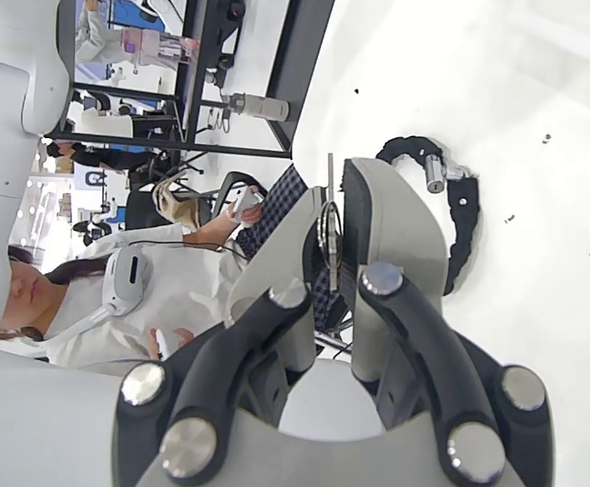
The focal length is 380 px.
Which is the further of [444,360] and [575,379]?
[575,379]

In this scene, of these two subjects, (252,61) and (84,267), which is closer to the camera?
(84,267)

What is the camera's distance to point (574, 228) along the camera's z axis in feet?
0.951

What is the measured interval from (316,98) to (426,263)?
2.159ft

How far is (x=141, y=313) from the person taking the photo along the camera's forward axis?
2.912 feet

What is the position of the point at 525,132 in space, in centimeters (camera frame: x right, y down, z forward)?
(21.3, -10.2, 32.0)

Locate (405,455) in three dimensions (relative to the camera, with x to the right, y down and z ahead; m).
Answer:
(0.017, 0.033, 0.062)

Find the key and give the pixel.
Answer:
(329,172)

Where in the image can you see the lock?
(463,228)

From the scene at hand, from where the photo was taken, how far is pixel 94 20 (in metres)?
2.866

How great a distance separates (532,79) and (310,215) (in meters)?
0.322

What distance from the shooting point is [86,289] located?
91.2cm

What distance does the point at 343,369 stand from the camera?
0.564 m

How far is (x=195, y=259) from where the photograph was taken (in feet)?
3.171

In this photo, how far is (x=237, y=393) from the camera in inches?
2.85

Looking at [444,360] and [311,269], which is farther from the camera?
[311,269]

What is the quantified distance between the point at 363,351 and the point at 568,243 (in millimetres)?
296

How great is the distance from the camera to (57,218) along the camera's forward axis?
14.210 feet

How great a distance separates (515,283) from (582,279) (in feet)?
0.211
